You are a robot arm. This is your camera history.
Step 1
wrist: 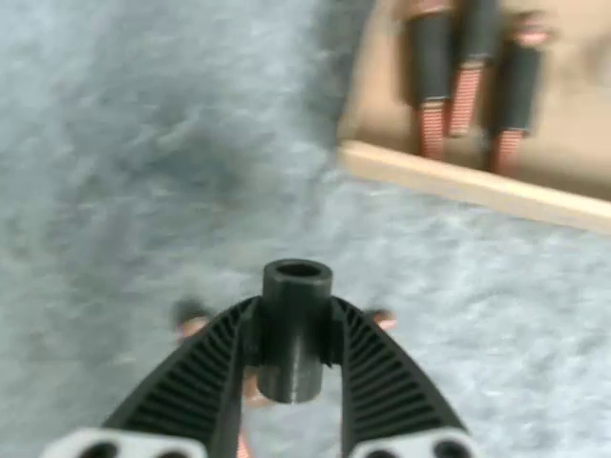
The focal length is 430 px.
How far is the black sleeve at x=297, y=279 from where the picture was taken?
It's 0.115 meters away.
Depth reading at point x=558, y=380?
Estimated at 0.190 meters.
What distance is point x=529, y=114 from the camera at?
Roughly 0.177 meters from the viewpoint.
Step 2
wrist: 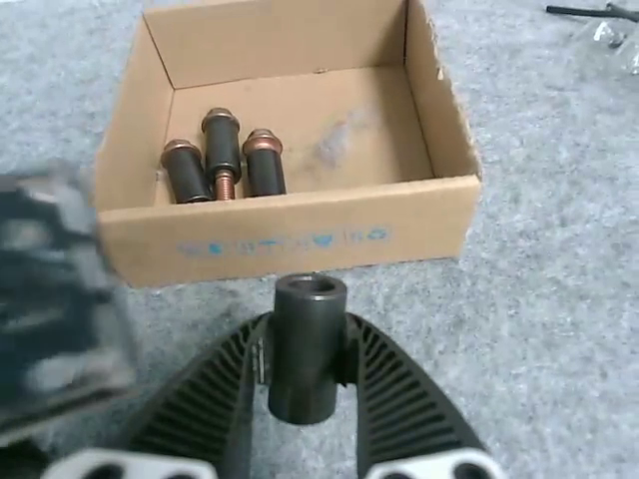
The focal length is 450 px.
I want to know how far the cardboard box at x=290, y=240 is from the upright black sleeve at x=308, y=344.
Close to 0.074 meters.
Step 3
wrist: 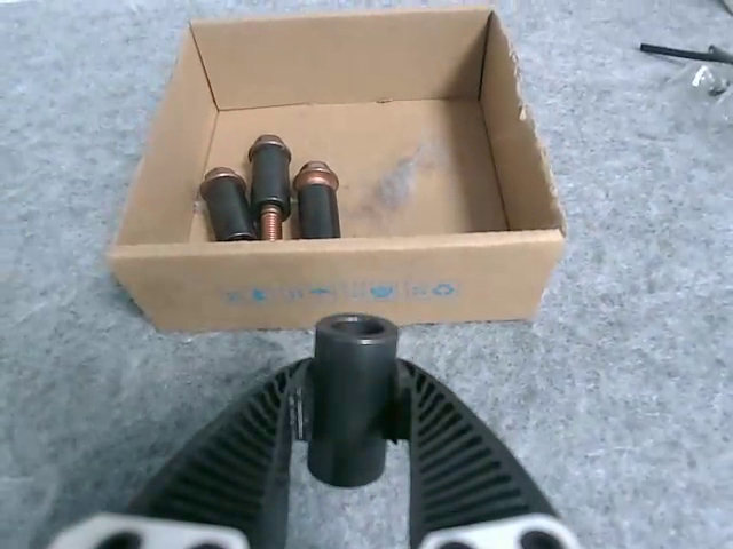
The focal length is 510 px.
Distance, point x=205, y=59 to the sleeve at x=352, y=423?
Looks like 0.222 meters.
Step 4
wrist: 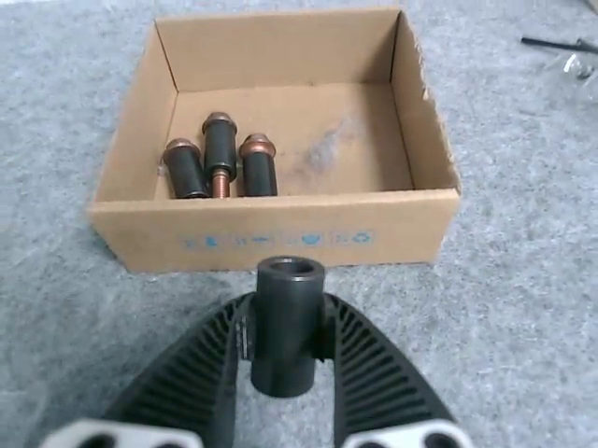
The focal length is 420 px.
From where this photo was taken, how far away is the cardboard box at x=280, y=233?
The cardboard box at x=280, y=233 sits about 0.183 meters away.
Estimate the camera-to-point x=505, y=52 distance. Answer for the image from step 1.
Roughly 0.185 meters from the viewpoint.
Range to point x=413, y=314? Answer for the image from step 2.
Around 0.189 meters.
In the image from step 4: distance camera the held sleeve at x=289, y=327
0.117 meters or so.
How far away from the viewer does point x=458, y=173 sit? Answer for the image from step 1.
Close to 0.147 meters.
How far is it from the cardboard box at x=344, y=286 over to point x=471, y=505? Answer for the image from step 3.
Close to 0.110 meters.
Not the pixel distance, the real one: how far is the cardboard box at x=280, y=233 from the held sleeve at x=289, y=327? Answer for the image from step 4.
~0.070 meters
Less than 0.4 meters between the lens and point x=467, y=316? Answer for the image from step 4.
Yes.
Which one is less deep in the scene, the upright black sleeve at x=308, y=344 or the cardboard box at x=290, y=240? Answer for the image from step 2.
The upright black sleeve is closer to the camera.
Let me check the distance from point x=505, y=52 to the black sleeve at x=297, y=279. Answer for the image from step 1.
It's about 0.142 meters.
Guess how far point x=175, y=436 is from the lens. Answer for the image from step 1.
About 0.076 meters from the camera.
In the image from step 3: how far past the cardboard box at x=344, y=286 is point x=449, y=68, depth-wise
About 0.094 meters further away.
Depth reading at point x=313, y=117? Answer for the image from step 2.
Close to 0.264 meters.
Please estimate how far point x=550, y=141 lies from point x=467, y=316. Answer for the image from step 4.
About 0.137 meters, straight-line.
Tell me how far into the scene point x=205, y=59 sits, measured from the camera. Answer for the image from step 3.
About 0.265 meters.
